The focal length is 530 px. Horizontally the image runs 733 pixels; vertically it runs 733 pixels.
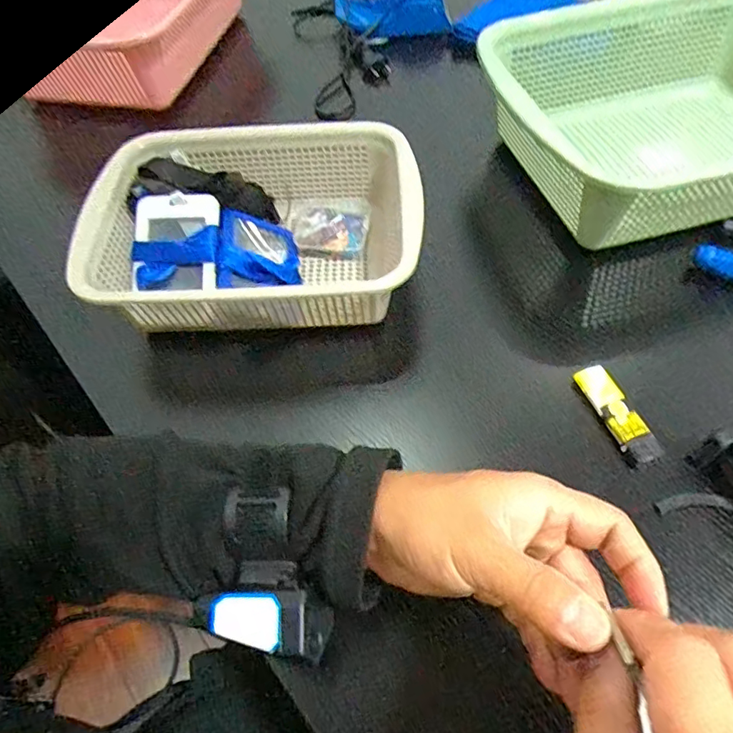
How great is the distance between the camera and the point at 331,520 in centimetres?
27.2

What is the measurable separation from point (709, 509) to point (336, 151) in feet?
1.313

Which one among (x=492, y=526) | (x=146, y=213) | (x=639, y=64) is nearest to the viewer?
(x=492, y=526)

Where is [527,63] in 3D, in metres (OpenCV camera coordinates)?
(0.159, -0.299, 0.526)

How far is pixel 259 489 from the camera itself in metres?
0.280

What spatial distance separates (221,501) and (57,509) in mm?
92

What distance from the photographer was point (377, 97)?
2.210 ft

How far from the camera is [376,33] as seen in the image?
68.8cm

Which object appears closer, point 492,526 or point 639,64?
point 492,526

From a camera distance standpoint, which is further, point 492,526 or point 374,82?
point 374,82

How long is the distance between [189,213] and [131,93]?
28.2 centimetres

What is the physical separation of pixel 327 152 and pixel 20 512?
0.366 meters

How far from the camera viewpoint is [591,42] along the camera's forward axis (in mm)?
546

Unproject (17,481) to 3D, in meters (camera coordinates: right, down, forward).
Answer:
(-0.191, 0.063, 0.291)

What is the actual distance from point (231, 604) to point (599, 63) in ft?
1.997

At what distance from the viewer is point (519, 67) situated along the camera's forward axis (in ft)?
1.710

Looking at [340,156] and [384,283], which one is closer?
[384,283]

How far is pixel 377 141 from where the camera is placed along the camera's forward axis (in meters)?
0.475

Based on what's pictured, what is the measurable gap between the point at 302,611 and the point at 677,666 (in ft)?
0.529

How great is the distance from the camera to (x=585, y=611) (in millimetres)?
200

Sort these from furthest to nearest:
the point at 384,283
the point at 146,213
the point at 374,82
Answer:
the point at 374,82, the point at 146,213, the point at 384,283

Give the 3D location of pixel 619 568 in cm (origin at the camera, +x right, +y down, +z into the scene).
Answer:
(11.4, 9.1, 24.0)

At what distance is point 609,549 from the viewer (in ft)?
0.795
